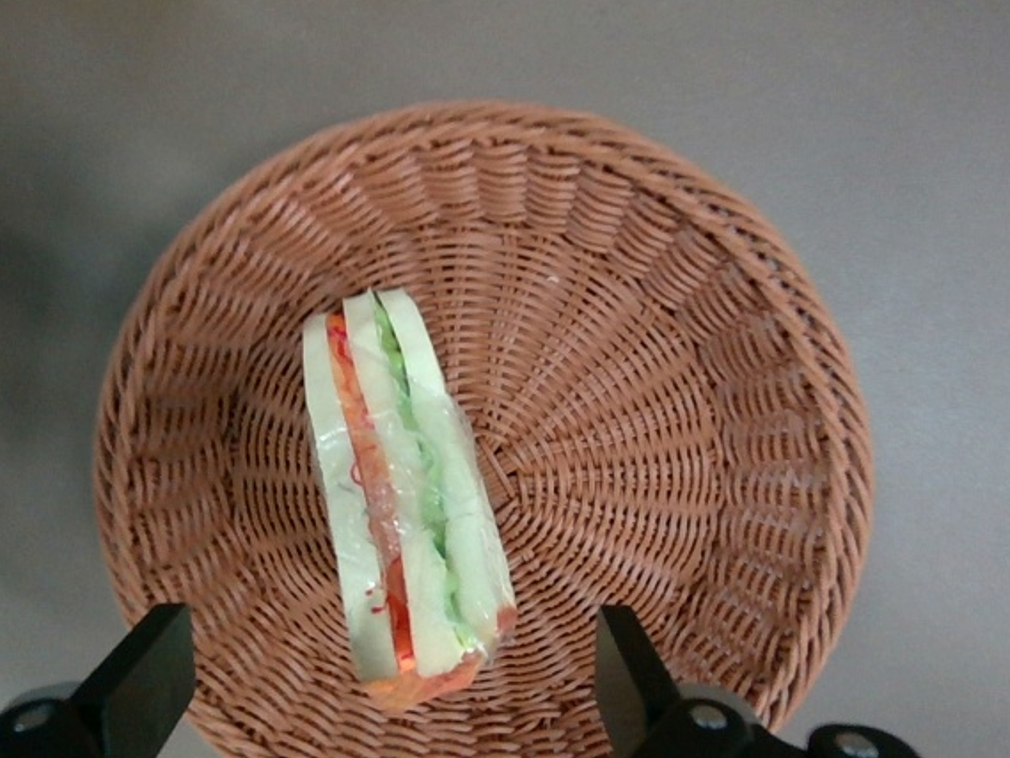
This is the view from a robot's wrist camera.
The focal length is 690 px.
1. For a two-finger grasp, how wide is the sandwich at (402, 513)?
50 mm or so.
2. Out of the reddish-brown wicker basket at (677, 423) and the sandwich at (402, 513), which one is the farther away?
The reddish-brown wicker basket lies farther out.
